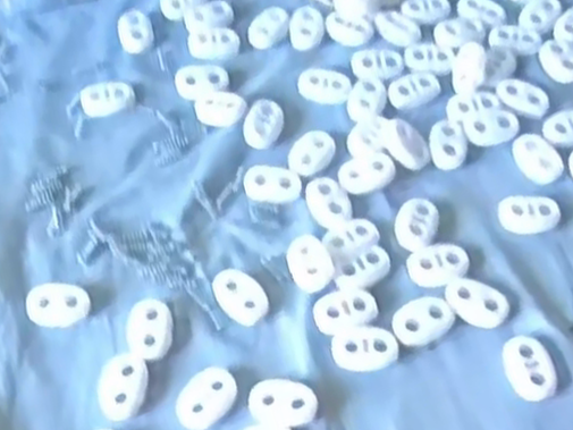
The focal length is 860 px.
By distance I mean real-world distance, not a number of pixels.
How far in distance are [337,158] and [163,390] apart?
116 mm

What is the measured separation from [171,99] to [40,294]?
0.104m

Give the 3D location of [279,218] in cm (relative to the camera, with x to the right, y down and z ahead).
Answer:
(-0.3, 0.1, 33.5)

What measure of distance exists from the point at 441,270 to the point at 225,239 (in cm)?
8.2

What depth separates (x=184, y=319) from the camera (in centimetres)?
31.1

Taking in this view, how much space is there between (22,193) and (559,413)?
217mm

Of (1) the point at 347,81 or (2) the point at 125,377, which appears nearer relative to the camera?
(2) the point at 125,377

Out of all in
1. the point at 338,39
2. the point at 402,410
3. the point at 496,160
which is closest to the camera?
the point at 402,410

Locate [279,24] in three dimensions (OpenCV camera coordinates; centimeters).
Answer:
(-0.3, -8.5, 38.7)

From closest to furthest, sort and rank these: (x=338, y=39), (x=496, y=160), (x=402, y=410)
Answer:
1. (x=402, y=410)
2. (x=496, y=160)
3. (x=338, y=39)

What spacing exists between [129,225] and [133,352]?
0.184 ft

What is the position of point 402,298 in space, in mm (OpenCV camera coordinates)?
(42, 30, 314)

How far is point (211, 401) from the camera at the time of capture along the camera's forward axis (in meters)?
0.292

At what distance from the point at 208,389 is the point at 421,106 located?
152 mm

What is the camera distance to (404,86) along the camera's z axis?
1.204ft

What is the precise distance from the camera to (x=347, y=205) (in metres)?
0.335

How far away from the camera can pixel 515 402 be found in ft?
0.964

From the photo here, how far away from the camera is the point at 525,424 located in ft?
0.950

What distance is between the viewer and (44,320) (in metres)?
0.310

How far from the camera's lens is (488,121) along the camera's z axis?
14.05 inches

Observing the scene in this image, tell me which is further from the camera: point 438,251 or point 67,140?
point 67,140

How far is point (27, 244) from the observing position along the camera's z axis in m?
0.330

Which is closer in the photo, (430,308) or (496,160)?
(430,308)
